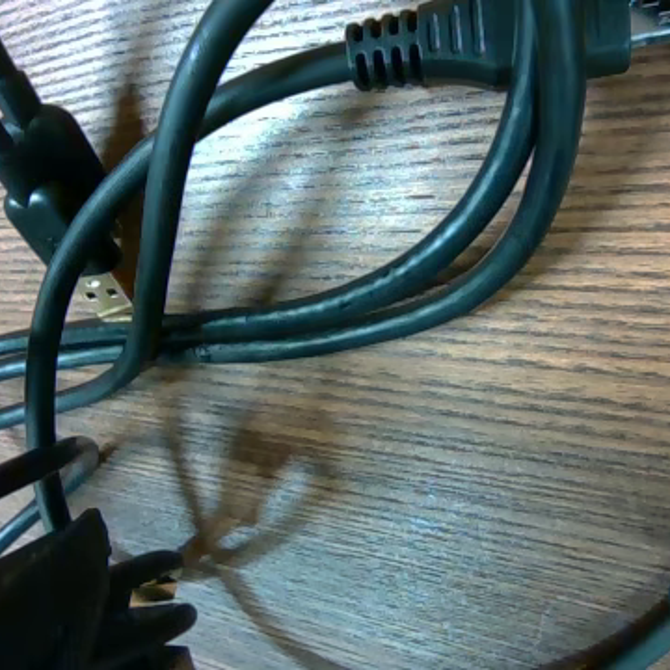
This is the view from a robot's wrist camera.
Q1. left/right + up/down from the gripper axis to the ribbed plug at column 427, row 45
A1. right: 4 millimetres, up: 73 millimetres

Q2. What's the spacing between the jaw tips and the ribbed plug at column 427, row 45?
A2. 75 millimetres

